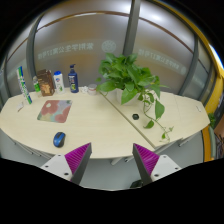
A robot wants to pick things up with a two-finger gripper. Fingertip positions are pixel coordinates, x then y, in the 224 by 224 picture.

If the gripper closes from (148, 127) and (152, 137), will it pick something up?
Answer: No

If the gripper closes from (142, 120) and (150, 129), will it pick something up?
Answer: No

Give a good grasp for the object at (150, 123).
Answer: [[146, 122], [152, 128]]

